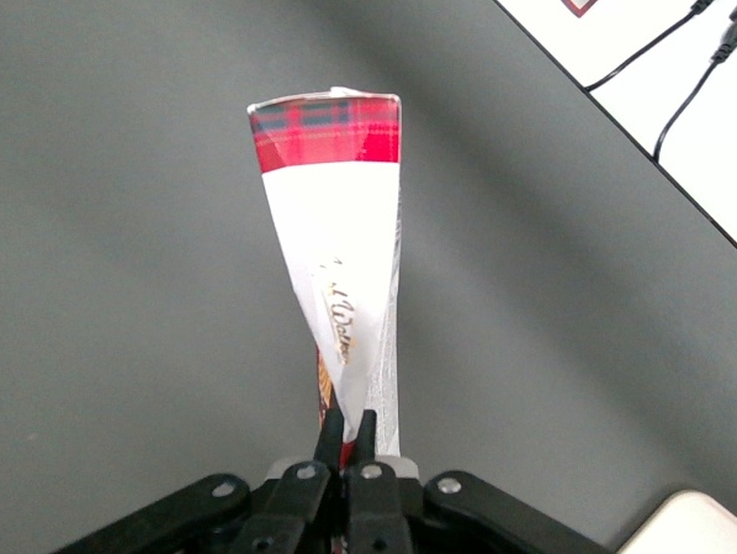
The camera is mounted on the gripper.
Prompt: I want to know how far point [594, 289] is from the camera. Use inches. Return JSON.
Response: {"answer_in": 19.7}

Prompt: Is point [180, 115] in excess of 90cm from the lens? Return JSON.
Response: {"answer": false}

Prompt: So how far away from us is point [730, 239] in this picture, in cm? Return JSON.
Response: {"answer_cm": 49.0}

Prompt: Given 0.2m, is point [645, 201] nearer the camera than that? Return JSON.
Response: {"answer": false}

